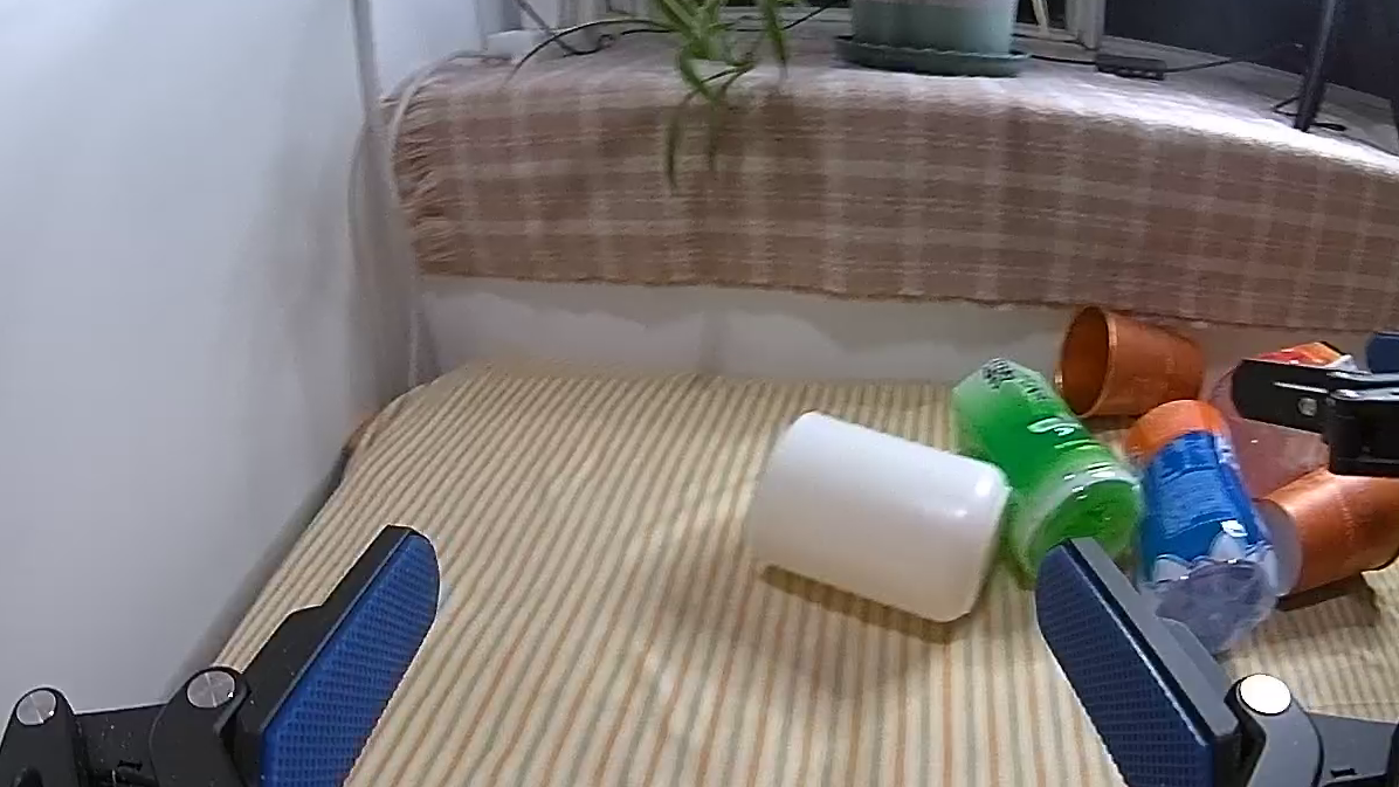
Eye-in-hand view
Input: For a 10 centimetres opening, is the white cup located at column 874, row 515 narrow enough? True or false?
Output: true
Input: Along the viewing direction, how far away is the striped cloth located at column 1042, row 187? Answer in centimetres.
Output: roughly 40 centimetres
